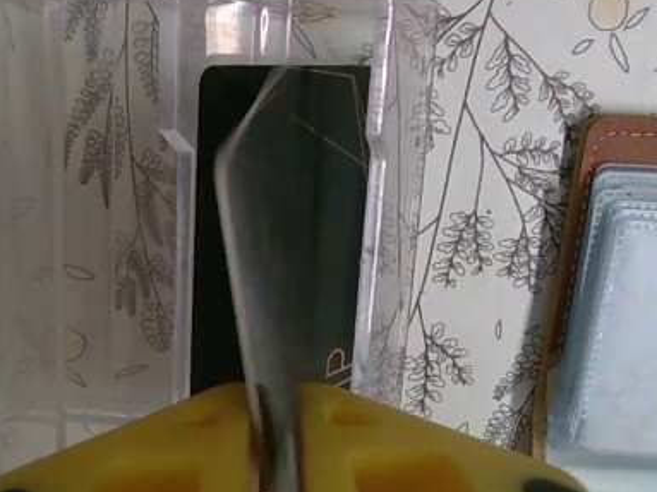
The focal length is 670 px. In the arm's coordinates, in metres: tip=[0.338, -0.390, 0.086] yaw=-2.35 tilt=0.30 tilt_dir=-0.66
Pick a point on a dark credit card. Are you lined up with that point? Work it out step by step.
Dark credit card: at (335, 136)
Where the gripper would land: (285, 270)
Gap right in the picture: about 0.010 m
Gap up in the picture: about 0.035 m
Picture right, in the arm's axes = (cos(yaw), sin(yaw)) = (cos(-2.35), sin(-2.35)) = (-0.703, -0.711)
Picture up, in the arm's axes = (-sin(yaw), cos(yaw)) = (0.711, -0.703)
Move = gap right * picture right + gap up * picture up = 0.010 * (-0.703, -0.711) + 0.035 * (0.711, -0.703) = (0.018, -0.032) m
Target = tip + move = (0.338, -0.390) + (0.018, -0.032) = (0.356, -0.422) m
Length of the move = sqrt(0.018^2 + (-0.032)^2) = 0.037 m
Lined up (within 0.02 m)? 0.037 >= 0.02, so no
